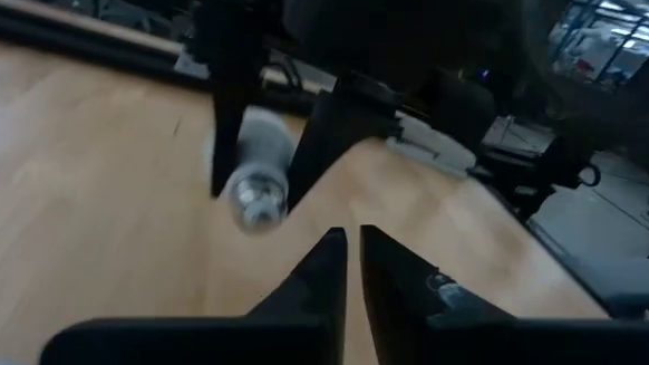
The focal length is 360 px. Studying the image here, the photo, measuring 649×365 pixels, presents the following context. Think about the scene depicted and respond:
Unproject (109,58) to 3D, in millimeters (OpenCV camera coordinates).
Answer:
(-249, -143, 409)

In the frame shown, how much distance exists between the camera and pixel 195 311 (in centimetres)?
19.8

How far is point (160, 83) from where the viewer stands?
1.401 ft

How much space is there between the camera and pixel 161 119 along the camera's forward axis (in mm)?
358

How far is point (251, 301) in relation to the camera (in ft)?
0.712

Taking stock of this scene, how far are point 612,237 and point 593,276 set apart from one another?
288.6cm

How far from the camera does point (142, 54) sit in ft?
1.453

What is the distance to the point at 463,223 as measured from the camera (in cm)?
40.7

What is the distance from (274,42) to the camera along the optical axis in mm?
154

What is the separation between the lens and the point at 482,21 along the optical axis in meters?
0.107

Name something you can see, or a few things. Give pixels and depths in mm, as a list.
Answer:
- lightbulb [257,176]: 173 mm

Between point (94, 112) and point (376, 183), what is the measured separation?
29.1cm

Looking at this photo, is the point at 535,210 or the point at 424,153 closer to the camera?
the point at 424,153

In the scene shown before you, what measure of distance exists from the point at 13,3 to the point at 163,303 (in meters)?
0.500

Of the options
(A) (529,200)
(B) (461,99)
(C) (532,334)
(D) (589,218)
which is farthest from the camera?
(D) (589,218)

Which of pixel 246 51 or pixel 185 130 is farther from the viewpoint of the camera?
pixel 185 130

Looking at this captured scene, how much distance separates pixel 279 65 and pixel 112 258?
1.240 ft

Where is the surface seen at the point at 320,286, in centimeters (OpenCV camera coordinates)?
(-0.1, 1.9, 6.8)
